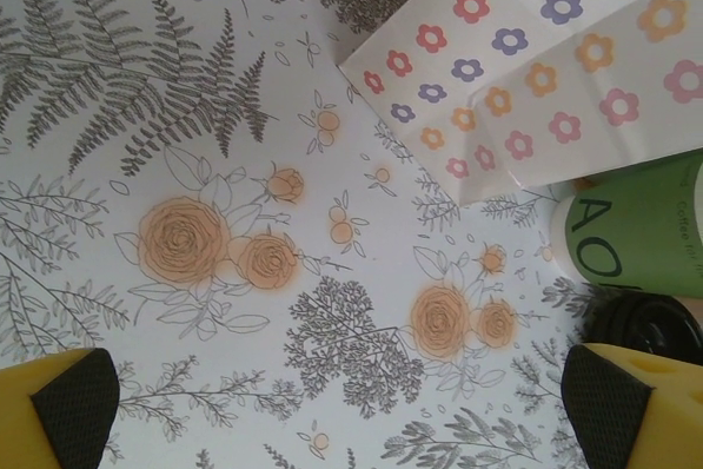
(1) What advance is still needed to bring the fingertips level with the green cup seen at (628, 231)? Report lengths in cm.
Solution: 15.3
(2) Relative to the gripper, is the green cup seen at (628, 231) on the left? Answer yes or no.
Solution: No
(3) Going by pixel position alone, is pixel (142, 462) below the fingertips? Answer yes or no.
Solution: Yes
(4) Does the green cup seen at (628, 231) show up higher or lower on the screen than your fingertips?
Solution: Higher
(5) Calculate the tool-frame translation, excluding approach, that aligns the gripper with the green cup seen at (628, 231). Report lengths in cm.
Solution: 16.5 to the right / 5.5 down
